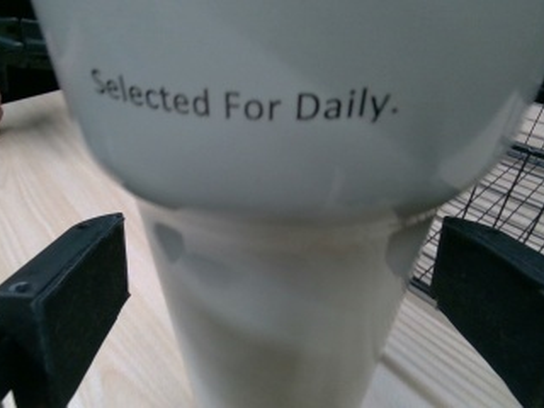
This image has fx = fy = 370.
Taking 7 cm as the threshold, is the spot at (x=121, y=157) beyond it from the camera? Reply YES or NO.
NO

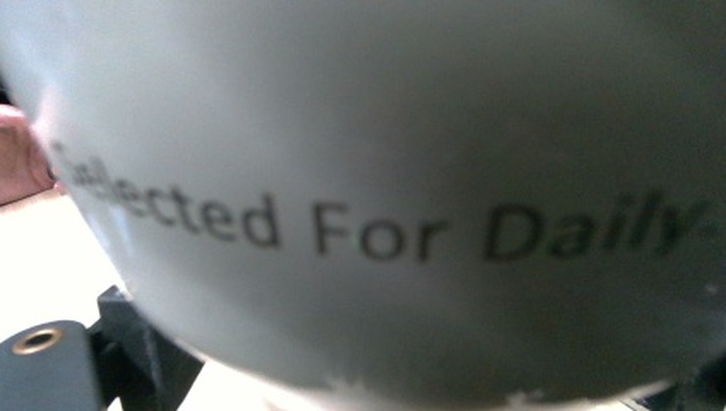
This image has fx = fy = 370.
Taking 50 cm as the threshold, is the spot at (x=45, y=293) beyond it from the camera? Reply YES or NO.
NO

